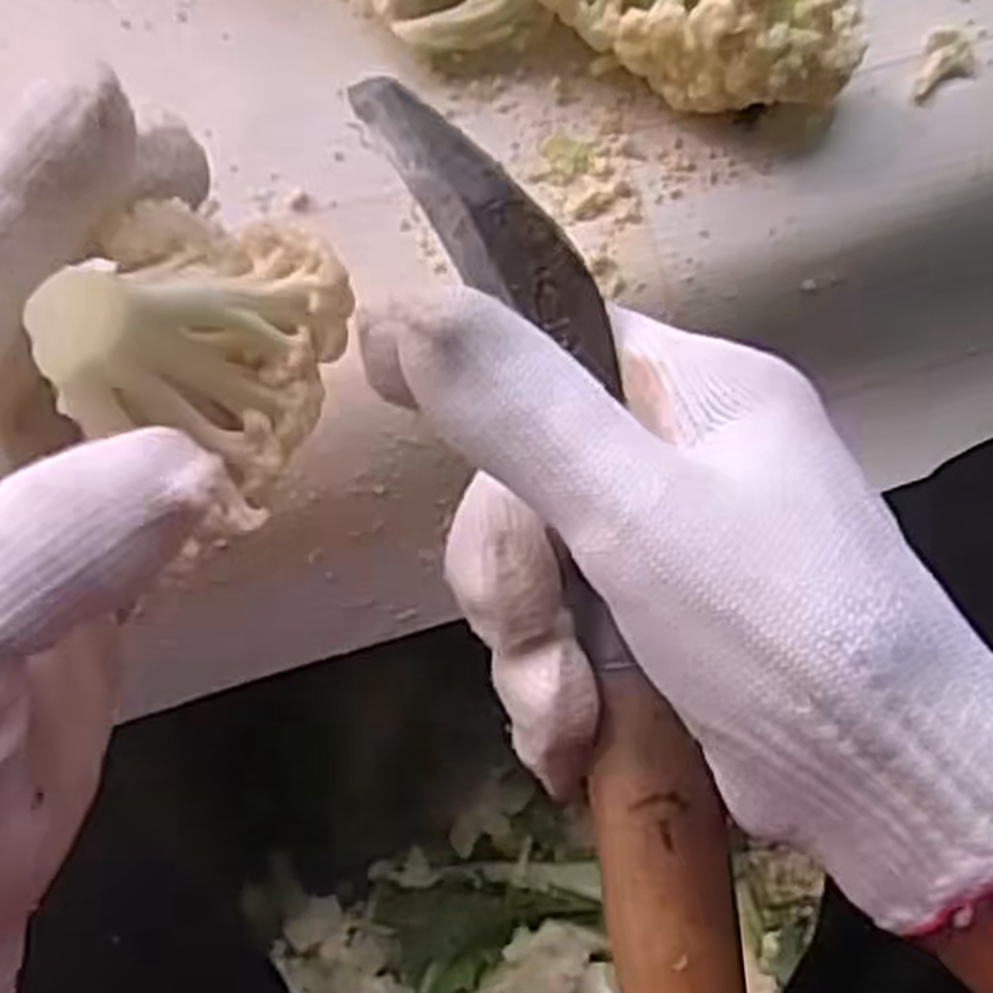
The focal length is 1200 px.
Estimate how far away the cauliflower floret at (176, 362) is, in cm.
22.1
